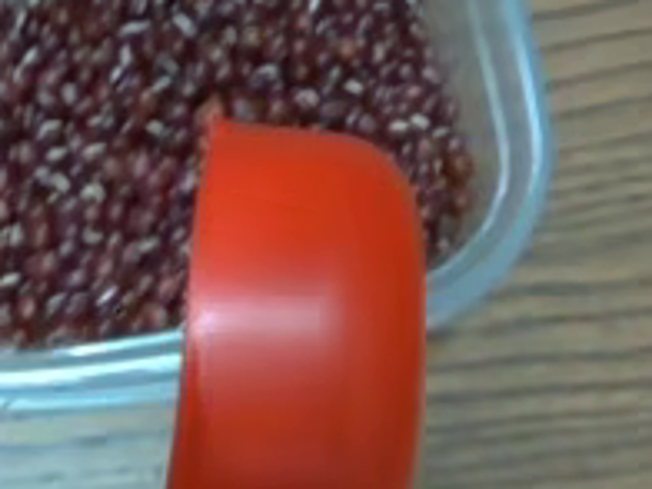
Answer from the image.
Q1. distance camera the spot at pixel [437, 94]
Give it in centimeters.
A1. 26.8

Q2. Would the spot at pixel [437, 211] be farther from the viewpoint than the spot at pixel [640, 334]? (yes/no)
A2. no

Q3. Range to the spot at pixel [523, 221]? Give it in centimeters.
A3. 23.5

Q4. From the camera's viewpoint, is the spot at pixel [124, 337] closer in than the spot at pixel [407, 114]? (yes/no)
A4. yes

Q5. I want to know how far the spot at pixel [610, 321] is from the camera. Give it in centimeters.
A5. 31.1

Q6. Report the point-to-point distance between the spot at pixel [437, 94] and the spot at pixel [640, 334]. Give it in centimeters.
A6. 9.7

